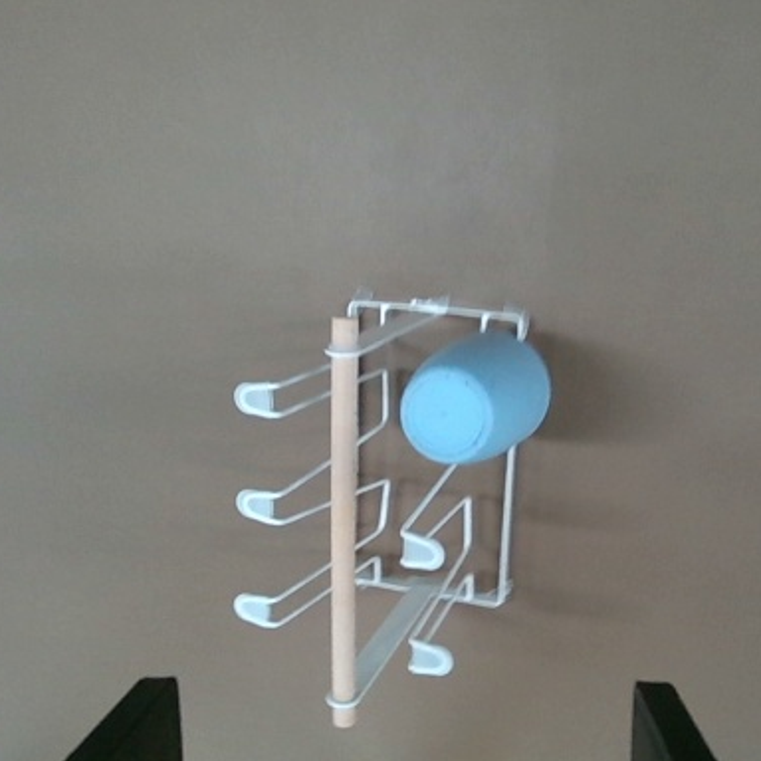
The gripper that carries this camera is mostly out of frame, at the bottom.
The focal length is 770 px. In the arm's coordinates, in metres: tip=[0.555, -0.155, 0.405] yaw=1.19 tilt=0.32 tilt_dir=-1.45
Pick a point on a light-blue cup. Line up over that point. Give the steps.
Light-blue cup: pixel (472, 399)
Going straight down, the gripper lands at: (599, 388)
Gap right in the picture: about -0.049 m
Gap up in the picture: about 0.021 m
Picture right, in the arm's axes = (cos(yaw), sin(yaw)) = (cos(1.19), sin(1.19)) = (0.372, 0.928)
Picture up, in the arm's axes = (-sin(yaw), cos(yaw)) = (-0.928, 0.372)
Move = gap right * picture right + gap up * picture up = -0.049 * (0.372, 0.928) + 0.021 * (-0.928, 0.372) = (-0.038, -0.038) m
Target = tip + move = (0.555, -0.155) + (-0.038, -0.038) = (0.517, -0.193) m
Distance to move = sqrt((-0.038)^2 + (-0.038)^2) = 0.054 m
Lined up already (within 0.02 m)? 0.054 >= 0.02, so no
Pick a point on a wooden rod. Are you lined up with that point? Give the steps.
Wooden rod: pixel (343, 549)
Going straight down, the gripper lands at: (599, 388)
Gap right in the picture: about -0.123 m
Gap up in the picture: about -0.066 m
Picture right, in the arm's axes = (cos(yaw), sin(yaw)) = (cos(1.19), sin(1.19)) = (0.372, 0.928)
Picture up, in the arm's axes = (-sin(yaw), cos(yaw)) = (-0.928, 0.372)
Move = gap right * picture right + gap up * picture up = -0.123 * (0.372, 0.928) + (-0.066) * (-0.928, 0.372) = (0.015, -0.139) m
Target = tip + move = (0.555, -0.155) + (0.015, -0.139) = (0.570, -0.294) m
Distance to move = sqrt(0.015^2 + (-0.139)^2) = 0.140 m
Lined up (within 0.02 m)? 0.140 >= 0.02, so no
